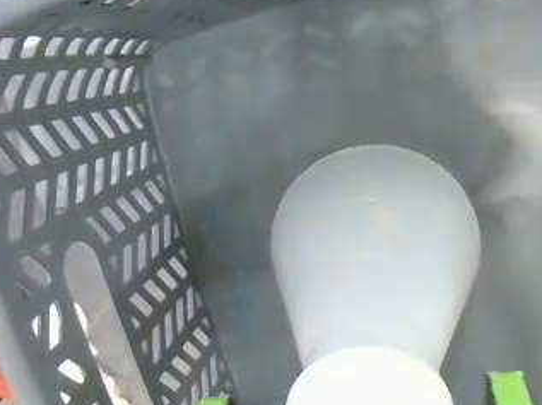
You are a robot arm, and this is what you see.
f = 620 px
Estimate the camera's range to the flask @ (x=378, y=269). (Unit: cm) 17.0 cm.
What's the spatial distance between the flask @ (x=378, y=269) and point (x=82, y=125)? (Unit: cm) 11.2 cm.
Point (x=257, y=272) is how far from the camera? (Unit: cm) 26.9 cm.
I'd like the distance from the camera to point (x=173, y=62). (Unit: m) 0.253 m.
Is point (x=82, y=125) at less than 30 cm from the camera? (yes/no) Yes.
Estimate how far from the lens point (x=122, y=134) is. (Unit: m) 0.234 m.
